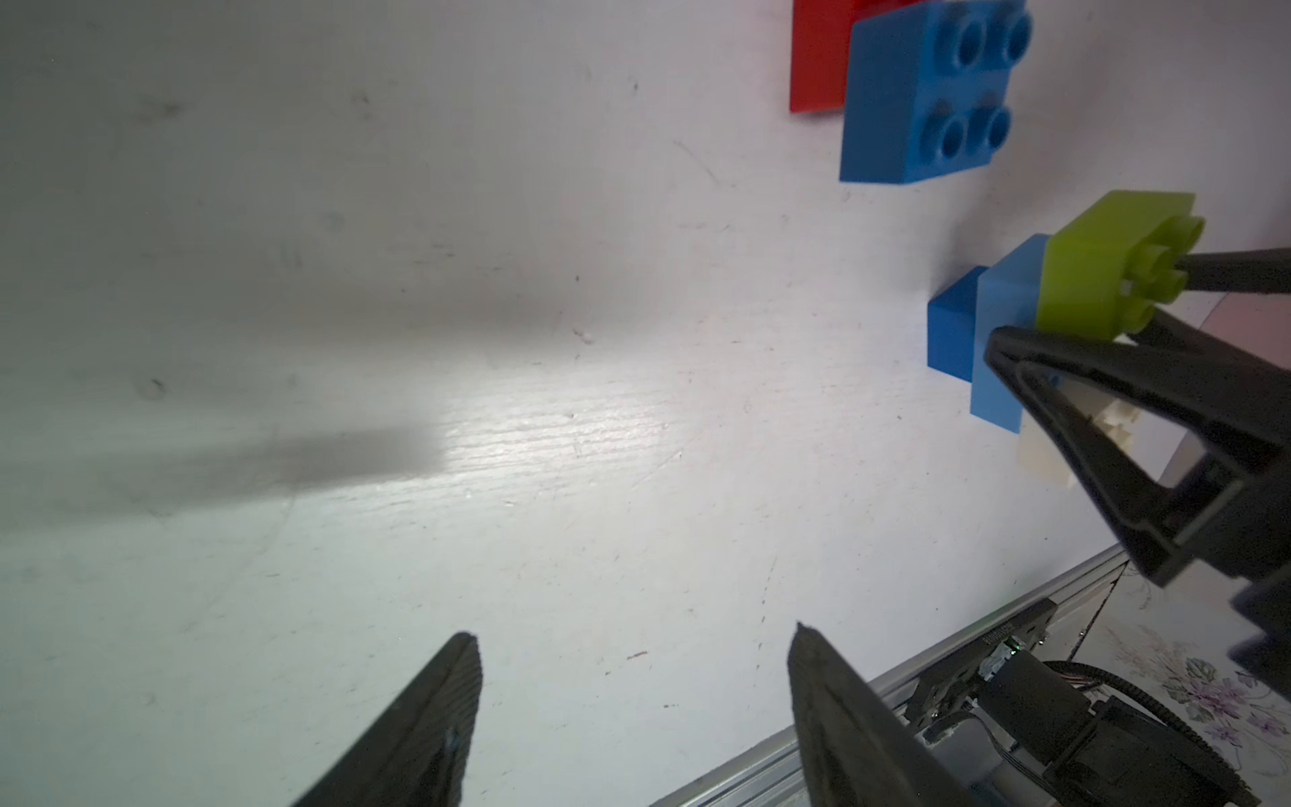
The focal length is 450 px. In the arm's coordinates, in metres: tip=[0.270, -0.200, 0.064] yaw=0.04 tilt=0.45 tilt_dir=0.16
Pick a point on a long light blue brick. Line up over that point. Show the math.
Long light blue brick: at (1009, 291)
Spot straight below the gripper: (564, 506)
Error right in the image: about 0.153 m
Error up in the image: about 0.052 m
Image right, in the arm's axes = (cos(yaw), sin(yaw)) = (cos(0.04), sin(0.04)) = (0.999, 0.040)
Image up, in the arm's axes = (-sin(yaw), cos(yaw)) = (-0.040, 0.999)
Move = error right * image right + error up * image up = 0.153 * (0.999, 0.040) + 0.052 * (-0.040, 0.999) = (0.151, 0.058) m
Target = tip + move = (0.270, -0.200) + (0.151, 0.058) = (0.421, -0.142) m
Distance to move = sqrt(0.151^2 + 0.058^2) = 0.162 m
Lined up to begin with (within 0.02 m)? 0.162 >= 0.02, so no
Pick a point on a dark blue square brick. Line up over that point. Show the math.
Dark blue square brick: at (928, 90)
Spot straight below the gripper: (564, 506)
Error right in the image: about 0.076 m
Error up in the image: about 0.101 m
Image right, in the arm's axes = (cos(yaw), sin(yaw)) = (cos(0.04), sin(0.04)) = (0.999, 0.040)
Image up, in the arm's axes = (-sin(yaw), cos(yaw)) = (-0.040, 0.999)
Move = error right * image right + error up * image up = 0.076 * (0.999, 0.040) + 0.101 * (-0.040, 0.999) = (0.072, 0.104) m
Target = tip + move = (0.270, -0.200) + (0.072, 0.104) = (0.342, -0.096) m
Distance to move = sqrt(0.072^2 + 0.104^2) = 0.126 m
Lined up to begin with (within 0.02 m)? 0.126 >= 0.02, so no
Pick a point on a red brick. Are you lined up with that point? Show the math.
Red brick: at (817, 55)
Spot straight below the gripper: (564, 506)
Error right in the image: about 0.070 m
Error up in the image: about 0.111 m
Image right, in the arm's axes = (cos(yaw), sin(yaw)) = (cos(0.04), sin(0.04)) = (0.999, 0.040)
Image up, in the arm's axes = (-sin(yaw), cos(yaw)) = (-0.040, 0.999)
Move = error right * image right + error up * image up = 0.070 * (0.999, 0.040) + 0.111 * (-0.040, 0.999) = (0.065, 0.114) m
Target = tip + move = (0.270, -0.200) + (0.065, 0.114) = (0.335, -0.086) m
Distance to move = sqrt(0.065^2 + 0.114^2) = 0.131 m
Lined up (within 0.02 m)? 0.131 >= 0.02, so no
